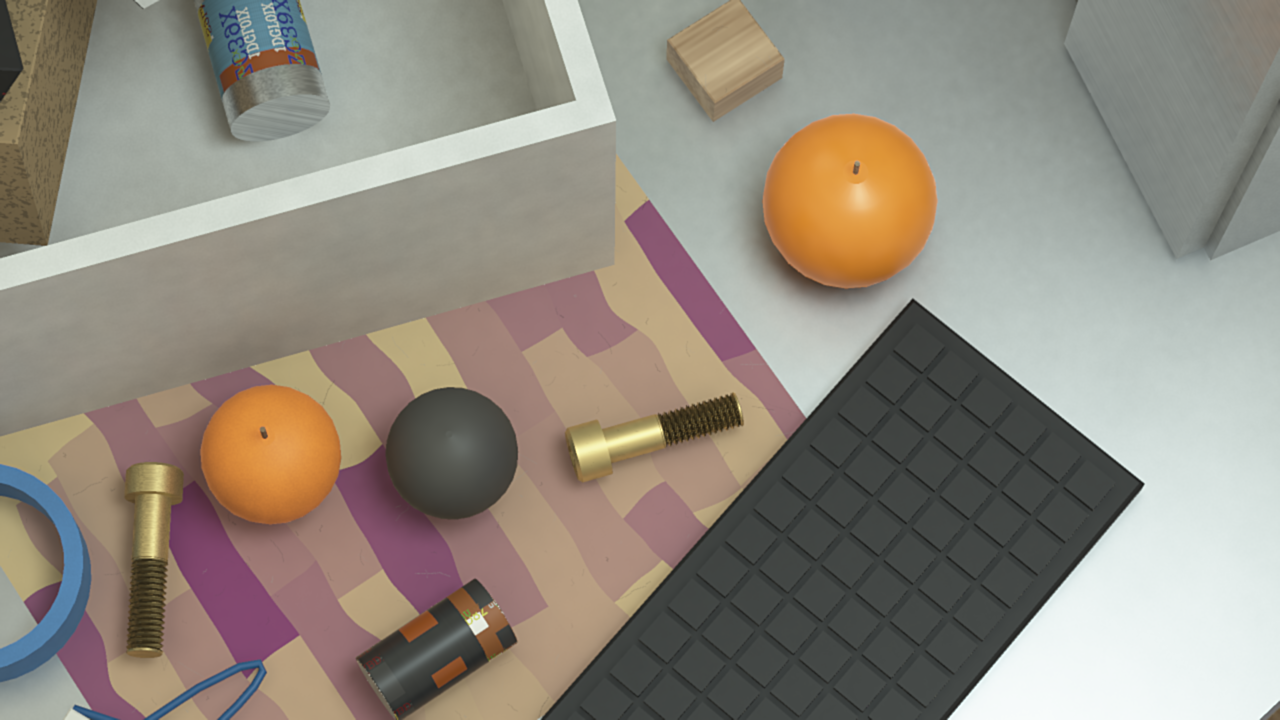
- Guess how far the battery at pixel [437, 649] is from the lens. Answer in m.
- 1.39 metres
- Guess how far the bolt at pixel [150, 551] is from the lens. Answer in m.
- 1.41 metres
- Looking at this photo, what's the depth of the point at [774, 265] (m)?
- 1.48 metres
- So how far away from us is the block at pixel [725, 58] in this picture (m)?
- 1.48 metres
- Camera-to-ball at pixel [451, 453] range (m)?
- 1.39 metres
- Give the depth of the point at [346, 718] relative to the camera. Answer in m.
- 1.41 metres
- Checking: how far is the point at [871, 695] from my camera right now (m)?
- 1.40 metres
